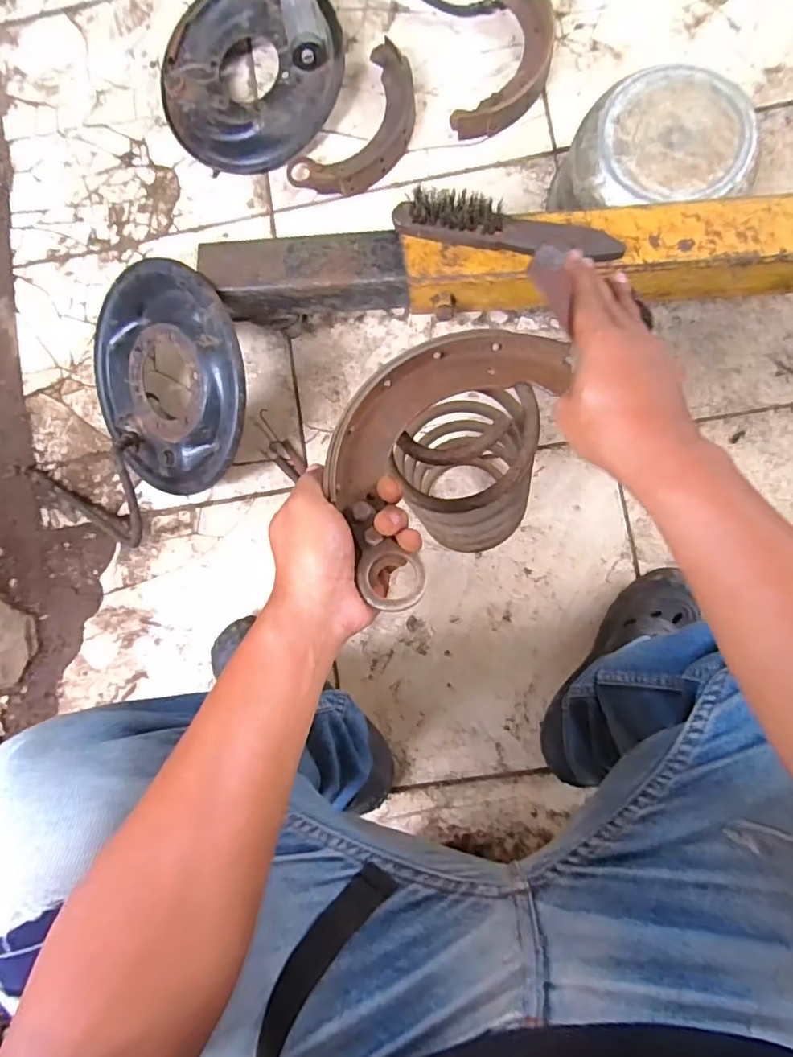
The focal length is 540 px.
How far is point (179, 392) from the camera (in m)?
0.650
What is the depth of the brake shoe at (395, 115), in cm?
75.6
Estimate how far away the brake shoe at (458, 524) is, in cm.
38.0
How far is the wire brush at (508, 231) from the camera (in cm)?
54.2
